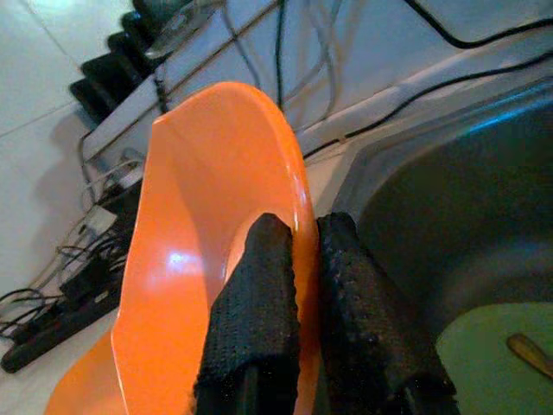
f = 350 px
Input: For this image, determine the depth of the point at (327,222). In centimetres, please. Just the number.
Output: 8.9
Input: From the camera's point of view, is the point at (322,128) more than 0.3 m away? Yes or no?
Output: yes
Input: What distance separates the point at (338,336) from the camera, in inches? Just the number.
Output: 2.5
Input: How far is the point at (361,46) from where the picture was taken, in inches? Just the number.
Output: 16.1
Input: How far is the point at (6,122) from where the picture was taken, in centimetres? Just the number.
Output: 71.8
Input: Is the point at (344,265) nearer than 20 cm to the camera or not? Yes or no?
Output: yes
